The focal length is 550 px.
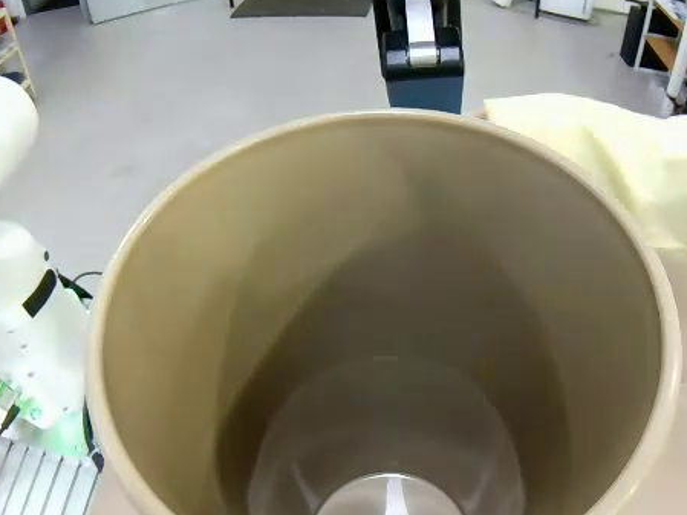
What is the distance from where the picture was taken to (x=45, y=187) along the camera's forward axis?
2280 millimetres

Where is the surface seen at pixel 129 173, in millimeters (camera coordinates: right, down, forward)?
(-930, -374, 2271)

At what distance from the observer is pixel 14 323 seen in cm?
52.5

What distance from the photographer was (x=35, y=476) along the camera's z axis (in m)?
0.585

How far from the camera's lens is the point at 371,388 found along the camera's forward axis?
5.98 inches

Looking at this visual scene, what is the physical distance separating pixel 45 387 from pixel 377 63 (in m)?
2.532

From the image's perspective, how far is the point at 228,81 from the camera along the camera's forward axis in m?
2.760

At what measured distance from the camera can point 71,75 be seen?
308.5cm

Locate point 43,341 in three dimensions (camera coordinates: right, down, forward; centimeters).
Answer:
(-34.5, 9.1, 56.6)

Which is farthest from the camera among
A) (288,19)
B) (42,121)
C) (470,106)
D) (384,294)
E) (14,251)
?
(288,19)

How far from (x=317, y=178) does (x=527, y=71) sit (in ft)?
9.564

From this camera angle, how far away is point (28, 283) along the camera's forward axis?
1.722 ft

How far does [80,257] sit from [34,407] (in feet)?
4.840

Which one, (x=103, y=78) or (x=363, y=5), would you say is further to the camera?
(x=363, y=5)

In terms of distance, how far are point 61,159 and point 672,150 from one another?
2.633 metres

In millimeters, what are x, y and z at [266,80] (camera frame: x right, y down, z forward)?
(-395, -910, 2724)

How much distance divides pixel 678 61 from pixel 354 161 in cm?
277.5

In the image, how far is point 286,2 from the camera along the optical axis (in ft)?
11.475

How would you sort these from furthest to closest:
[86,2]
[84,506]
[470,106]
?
[86,2]
[470,106]
[84,506]

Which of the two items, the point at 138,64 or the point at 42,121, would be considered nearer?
the point at 42,121

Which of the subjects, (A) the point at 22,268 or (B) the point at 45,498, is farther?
(B) the point at 45,498

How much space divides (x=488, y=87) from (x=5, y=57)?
2657 millimetres

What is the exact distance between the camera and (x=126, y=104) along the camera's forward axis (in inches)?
106.75
